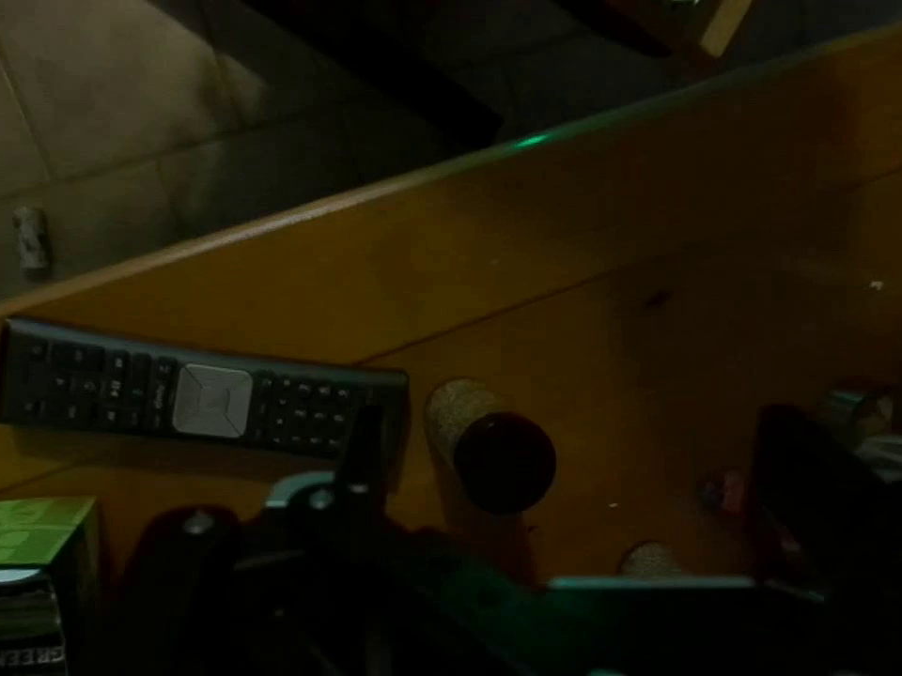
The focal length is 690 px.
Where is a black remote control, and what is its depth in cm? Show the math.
Pixel: (84, 381)
Edge pixels: (196, 437), (206, 352)
Size in the image = √((206 - 196)² + (437 - 352)²) = 86 px
True size ≈ 4.2 cm
Distance = focal length × true size / size in the image = 690 × 4.2 / 86 = 33.7 cm
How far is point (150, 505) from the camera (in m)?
0.363
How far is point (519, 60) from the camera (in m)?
1.258
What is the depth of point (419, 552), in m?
0.093
